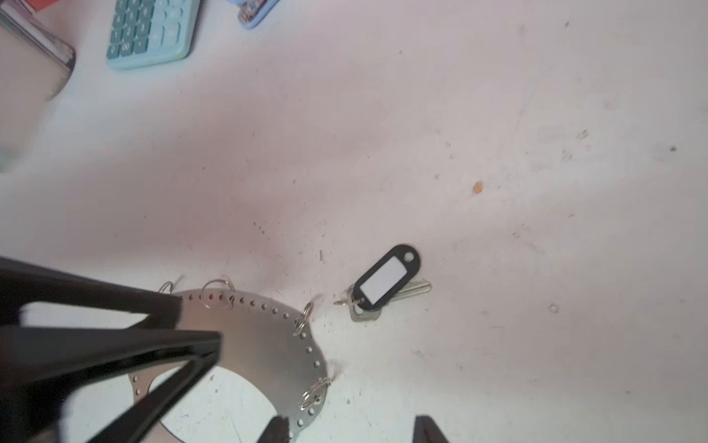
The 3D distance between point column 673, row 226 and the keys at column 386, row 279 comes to 154 millimeters.
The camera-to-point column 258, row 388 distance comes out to 217 millimeters.
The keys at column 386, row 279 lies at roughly 213 millimeters from the camera.
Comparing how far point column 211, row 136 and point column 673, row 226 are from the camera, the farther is point column 211, row 136.
